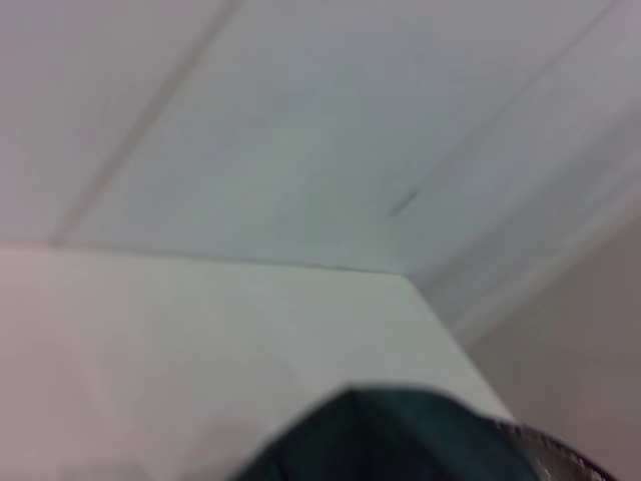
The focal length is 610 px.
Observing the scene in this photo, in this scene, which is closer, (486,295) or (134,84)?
(134,84)

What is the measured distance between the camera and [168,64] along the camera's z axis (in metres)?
0.365

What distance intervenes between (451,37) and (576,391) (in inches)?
54.95

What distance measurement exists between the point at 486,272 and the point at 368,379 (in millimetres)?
604

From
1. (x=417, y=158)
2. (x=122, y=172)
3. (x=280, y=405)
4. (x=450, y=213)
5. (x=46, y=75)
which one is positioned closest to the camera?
(x=46, y=75)

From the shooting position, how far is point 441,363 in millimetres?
811

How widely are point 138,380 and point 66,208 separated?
0.418 ft

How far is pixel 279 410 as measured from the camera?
0.509 meters

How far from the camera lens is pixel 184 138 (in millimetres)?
424

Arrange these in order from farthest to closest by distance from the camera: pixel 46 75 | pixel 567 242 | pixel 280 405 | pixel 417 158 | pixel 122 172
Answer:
pixel 567 242 > pixel 417 158 > pixel 280 405 > pixel 122 172 > pixel 46 75

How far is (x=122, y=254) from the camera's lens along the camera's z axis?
49.7 cm

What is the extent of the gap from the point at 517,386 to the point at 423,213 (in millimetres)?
1107

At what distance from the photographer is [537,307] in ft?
5.472

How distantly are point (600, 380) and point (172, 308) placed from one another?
1433 mm

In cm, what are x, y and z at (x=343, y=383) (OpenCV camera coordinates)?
(2.8, 13.9, 60.4)

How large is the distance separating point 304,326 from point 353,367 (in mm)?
69

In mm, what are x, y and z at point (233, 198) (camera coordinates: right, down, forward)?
(-68, -38, 516)

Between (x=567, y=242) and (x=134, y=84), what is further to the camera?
(x=567, y=242)

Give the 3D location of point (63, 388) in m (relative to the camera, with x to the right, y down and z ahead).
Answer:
(-0.154, 0.089, 0.378)

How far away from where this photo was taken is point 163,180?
448mm

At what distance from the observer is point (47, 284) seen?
42.3cm

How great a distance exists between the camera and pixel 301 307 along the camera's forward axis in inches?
25.55

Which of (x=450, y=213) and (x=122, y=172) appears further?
(x=450, y=213)
